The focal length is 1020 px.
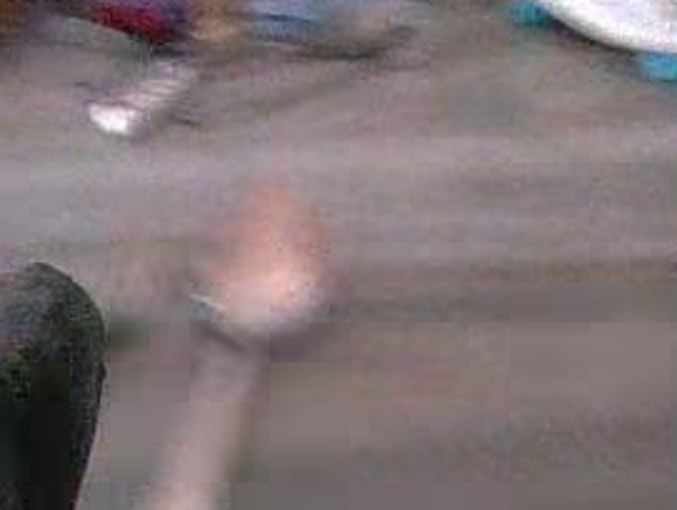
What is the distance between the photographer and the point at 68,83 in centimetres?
50.8

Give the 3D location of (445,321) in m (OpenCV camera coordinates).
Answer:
(0.030, 0.019, 0.288)

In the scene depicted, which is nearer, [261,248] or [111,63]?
[261,248]

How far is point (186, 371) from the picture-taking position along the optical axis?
10.49 inches

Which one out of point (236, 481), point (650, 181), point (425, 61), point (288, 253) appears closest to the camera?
point (236, 481)

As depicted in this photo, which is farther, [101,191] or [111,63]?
[111,63]

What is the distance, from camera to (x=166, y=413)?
0.25 m

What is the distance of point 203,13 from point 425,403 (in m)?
0.38

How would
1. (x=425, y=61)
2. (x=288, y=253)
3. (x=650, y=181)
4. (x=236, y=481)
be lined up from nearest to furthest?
1. (x=236, y=481)
2. (x=288, y=253)
3. (x=650, y=181)
4. (x=425, y=61)

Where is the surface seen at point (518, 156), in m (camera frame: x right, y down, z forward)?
(0.072, -0.040, 0.408)

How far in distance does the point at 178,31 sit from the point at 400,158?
22.4 cm

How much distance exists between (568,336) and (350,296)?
6.5cm

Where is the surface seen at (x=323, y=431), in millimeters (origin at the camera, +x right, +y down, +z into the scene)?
(-4, 42, 243)

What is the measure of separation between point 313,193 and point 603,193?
0.349 feet

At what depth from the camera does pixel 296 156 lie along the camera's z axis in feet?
1.35

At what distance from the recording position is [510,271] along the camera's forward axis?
1.034 ft

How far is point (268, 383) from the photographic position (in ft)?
0.86

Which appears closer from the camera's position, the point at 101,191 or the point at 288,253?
the point at 288,253

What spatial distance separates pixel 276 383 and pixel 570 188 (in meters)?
0.17

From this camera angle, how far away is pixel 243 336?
283 millimetres

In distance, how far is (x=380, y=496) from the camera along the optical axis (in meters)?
0.22

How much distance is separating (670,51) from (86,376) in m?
0.44

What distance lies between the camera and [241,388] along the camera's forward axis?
259 mm
